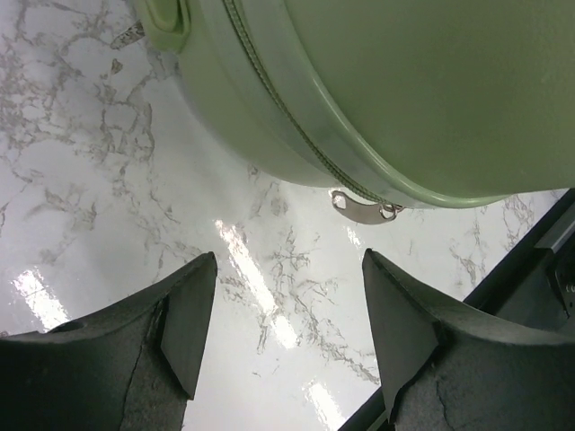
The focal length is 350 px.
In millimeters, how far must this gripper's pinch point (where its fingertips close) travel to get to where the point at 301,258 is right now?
100

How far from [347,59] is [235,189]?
0.146 m

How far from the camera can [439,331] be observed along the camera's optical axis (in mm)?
74

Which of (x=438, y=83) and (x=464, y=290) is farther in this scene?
(x=464, y=290)

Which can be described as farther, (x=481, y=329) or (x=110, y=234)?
(x=110, y=234)

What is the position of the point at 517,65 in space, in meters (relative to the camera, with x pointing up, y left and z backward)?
(0.032, -0.048, -0.074)

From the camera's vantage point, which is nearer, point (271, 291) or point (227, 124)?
point (227, 124)

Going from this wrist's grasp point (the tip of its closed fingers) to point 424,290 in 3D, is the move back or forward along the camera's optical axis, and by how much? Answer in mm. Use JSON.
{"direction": "back", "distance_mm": 49}

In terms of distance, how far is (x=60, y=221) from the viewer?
181 mm

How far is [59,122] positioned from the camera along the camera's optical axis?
182 millimetres

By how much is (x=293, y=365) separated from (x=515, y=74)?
220mm

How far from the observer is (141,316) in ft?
0.268

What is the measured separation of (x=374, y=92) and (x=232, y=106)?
0.227 ft

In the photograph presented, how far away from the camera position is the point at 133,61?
0.200 meters

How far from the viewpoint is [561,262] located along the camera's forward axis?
401 mm

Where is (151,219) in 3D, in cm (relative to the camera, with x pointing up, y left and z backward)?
(-0.2, 8.1, -20.2)

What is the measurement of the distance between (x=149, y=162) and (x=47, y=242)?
6.6cm

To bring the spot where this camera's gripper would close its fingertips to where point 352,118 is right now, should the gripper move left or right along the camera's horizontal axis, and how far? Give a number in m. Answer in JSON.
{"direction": "right", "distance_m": 0.020}

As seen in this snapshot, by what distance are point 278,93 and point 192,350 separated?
8.8 centimetres

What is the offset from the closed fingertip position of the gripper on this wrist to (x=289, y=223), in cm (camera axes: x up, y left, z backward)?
(1.4, 0.0, -9.6)

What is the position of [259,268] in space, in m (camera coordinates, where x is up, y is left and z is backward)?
(-0.034, 0.022, -0.233)

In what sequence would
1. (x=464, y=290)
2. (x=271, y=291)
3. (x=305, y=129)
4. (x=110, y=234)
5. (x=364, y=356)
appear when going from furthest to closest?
(x=464, y=290) → (x=364, y=356) → (x=271, y=291) → (x=110, y=234) → (x=305, y=129)

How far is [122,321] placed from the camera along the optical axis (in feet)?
0.259

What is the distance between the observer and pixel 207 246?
21.8cm

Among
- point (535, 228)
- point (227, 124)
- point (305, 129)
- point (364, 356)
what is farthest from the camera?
point (535, 228)

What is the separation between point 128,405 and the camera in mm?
72

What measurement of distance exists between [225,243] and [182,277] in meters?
0.112
